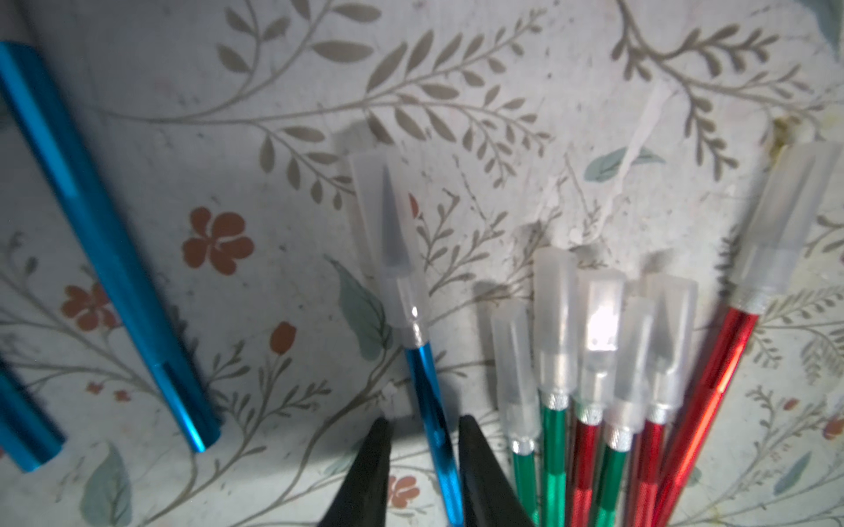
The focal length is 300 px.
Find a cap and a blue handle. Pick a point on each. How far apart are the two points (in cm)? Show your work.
Cap: pixel (555, 260), depth ≈ 8.3 cm
Blue handle: pixel (420, 359), depth ≈ 8.4 cm
Offset across the image ≈ 4.6 cm
Depth offset = 8.4 - 8.3 = 0.1 cm
Total distance = √(offset across the image² + depth offset²) = √(4.6² + 0.1²) = 4.6 cm
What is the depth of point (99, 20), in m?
0.060
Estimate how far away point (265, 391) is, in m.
0.087
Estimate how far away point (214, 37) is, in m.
0.063
